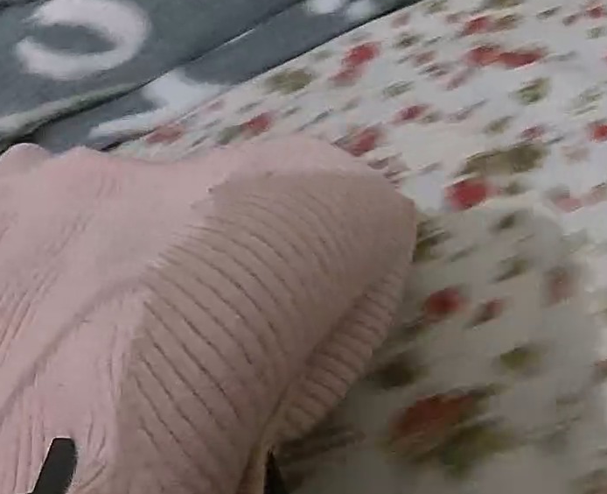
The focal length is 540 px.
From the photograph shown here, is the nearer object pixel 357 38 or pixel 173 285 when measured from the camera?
pixel 173 285

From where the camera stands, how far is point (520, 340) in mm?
150

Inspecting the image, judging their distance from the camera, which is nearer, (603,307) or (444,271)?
(603,307)

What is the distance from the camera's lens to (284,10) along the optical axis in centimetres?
32.3

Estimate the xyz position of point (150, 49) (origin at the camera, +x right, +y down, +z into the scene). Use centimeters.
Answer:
(-9.4, -13.3, 33.2)

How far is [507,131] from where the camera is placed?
0.21m

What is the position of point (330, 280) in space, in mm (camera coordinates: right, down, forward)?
(6, 8, 128)

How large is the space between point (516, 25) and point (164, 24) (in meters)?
0.21

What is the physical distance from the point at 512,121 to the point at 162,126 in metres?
0.24

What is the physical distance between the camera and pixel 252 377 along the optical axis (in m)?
0.11

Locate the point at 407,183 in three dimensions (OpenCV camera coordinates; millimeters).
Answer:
(43, -26, 219)

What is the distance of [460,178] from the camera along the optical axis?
0.21 metres

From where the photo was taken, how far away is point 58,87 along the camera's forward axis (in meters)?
0.34

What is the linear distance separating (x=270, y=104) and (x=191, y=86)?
2.66 inches

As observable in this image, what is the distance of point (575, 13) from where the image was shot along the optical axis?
0.787 feet

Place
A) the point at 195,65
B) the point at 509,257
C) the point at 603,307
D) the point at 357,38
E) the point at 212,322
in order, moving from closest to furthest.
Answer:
1. the point at 212,322
2. the point at 603,307
3. the point at 509,257
4. the point at 357,38
5. the point at 195,65

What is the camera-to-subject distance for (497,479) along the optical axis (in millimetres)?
124

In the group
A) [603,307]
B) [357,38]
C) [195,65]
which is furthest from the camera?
[195,65]

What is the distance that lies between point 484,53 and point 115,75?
23.7 centimetres

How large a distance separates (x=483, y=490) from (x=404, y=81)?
0.20m

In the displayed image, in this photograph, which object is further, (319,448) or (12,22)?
(12,22)

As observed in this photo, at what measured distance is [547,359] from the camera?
141 mm

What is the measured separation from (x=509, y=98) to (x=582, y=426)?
0.485 ft
